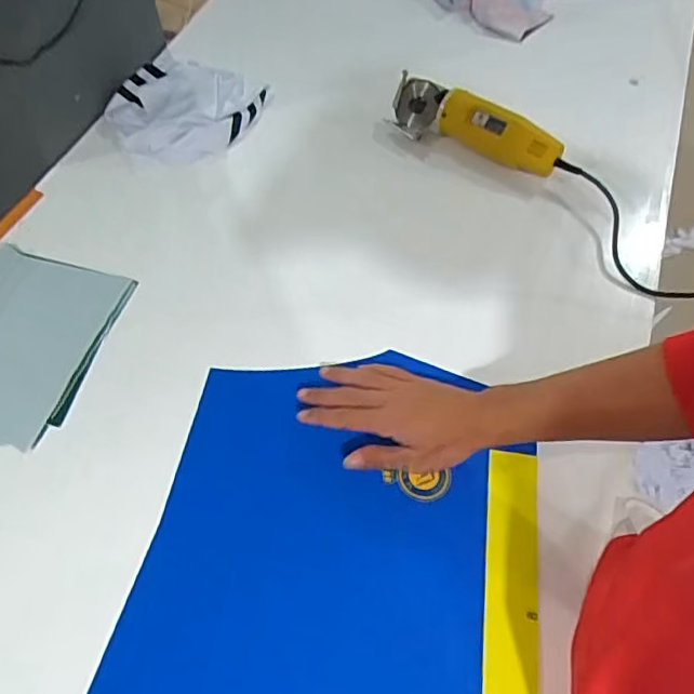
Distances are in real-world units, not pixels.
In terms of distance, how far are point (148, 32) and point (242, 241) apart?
0.399 meters

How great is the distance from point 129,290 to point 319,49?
792mm

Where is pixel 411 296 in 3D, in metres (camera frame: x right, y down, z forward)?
(0.076, -0.059, 0.714)

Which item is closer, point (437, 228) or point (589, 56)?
point (437, 228)

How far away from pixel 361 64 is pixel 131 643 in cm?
112.6

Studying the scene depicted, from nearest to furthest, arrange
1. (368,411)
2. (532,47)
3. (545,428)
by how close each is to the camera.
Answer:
(545,428) < (368,411) < (532,47)

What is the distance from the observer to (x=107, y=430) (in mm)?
612

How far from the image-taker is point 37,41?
0.754 metres

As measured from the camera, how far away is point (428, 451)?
537mm

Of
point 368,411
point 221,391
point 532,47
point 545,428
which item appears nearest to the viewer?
point 545,428

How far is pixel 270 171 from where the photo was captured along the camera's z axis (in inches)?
32.12

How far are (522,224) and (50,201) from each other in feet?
2.001

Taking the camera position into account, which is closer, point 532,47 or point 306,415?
point 306,415

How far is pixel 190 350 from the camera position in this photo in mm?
664

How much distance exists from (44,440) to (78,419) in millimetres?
36

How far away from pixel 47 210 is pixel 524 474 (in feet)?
2.170

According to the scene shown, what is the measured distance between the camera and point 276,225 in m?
0.740

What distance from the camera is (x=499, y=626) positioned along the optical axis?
51.7 cm

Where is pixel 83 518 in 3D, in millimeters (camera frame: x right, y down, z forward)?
(-248, 162, 572)

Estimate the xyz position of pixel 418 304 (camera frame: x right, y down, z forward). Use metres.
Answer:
(0.084, -0.050, 0.710)

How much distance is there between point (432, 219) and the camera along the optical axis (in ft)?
2.525

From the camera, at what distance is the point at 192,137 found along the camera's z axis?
845 millimetres

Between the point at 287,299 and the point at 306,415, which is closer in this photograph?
the point at 306,415
